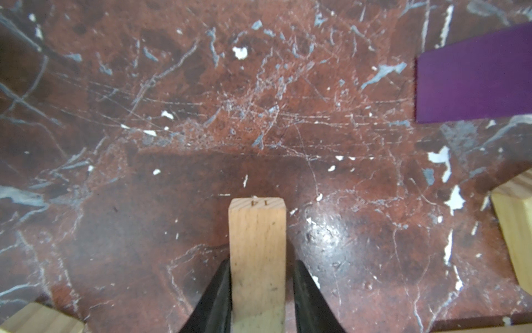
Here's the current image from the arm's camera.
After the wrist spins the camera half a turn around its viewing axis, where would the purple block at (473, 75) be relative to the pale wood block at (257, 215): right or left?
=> left
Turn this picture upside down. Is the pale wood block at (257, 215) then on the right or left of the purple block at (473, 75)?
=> right
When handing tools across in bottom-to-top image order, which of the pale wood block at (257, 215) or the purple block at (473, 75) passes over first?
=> the pale wood block
